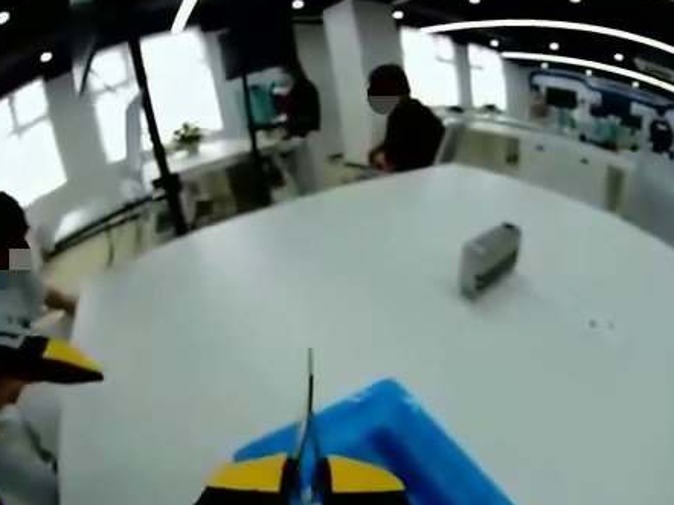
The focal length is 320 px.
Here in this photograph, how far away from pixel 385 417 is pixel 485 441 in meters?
0.090

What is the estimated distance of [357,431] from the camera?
0.213 metres

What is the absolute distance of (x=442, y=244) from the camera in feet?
1.694

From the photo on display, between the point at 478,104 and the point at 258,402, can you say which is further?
the point at 478,104

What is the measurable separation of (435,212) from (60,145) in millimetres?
4219

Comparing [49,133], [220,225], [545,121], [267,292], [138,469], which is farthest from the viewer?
[545,121]

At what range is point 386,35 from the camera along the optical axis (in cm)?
322.4

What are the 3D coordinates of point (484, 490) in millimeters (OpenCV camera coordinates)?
(89, 129, 132)

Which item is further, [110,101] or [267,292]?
[110,101]

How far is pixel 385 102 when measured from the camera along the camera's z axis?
1557 millimetres

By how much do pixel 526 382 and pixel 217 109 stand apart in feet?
13.994

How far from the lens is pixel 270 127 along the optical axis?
68.99 inches

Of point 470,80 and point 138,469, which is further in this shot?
point 470,80

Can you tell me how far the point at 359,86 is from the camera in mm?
3396

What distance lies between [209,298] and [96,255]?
3302 millimetres

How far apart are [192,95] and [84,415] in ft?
13.507

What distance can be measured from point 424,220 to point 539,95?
15.750 ft

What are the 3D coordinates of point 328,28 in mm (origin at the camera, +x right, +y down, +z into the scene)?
(-19, -2798, 3313)

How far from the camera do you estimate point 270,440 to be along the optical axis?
0.175 meters

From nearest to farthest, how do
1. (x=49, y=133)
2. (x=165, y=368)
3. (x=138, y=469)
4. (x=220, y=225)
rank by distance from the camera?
(x=138, y=469) < (x=165, y=368) < (x=220, y=225) < (x=49, y=133)

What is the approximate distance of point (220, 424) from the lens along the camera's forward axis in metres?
0.240

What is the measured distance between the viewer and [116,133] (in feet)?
10.009

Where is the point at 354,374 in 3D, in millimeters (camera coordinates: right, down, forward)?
(18, 114, 288)
